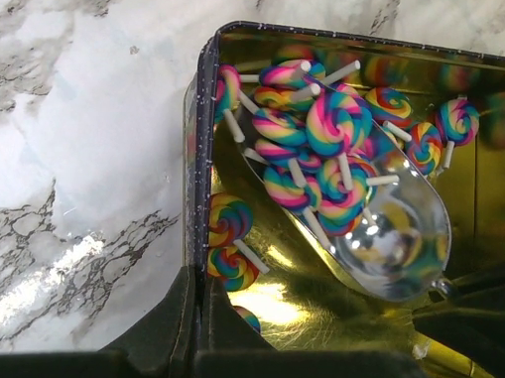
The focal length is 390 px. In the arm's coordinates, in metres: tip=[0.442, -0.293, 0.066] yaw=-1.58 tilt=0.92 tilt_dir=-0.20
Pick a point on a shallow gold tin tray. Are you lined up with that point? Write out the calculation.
Shallow gold tin tray: pixel (311, 308)
Going straight down, the gripper lands at: (189, 275)
Error right in the picture ≈ 0.061 m
Error up in the picture ≈ -0.017 m
Picture right, in the arm's axes = (cos(yaw), sin(yaw)) = (cos(-1.58), sin(-1.58)) = (-0.009, -1.000)
Picture up, in the arm's axes = (-sin(yaw), cos(yaw)) = (1.000, -0.009)
Move = error right × picture right + error up × picture up = 0.061 × (-0.009, -1.000) + (-0.017) × (1.000, -0.009) = (-0.018, -0.061) m
New position = tip + move = (0.442, -0.293) + (-0.018, -0.061) = (0.424, -0.354) m
Length of the move = √((-0.018)² + (-0.061)²) = 0.064 m
Lined up (within 0.02 m)? 0.064 ≥ 0.02, so no
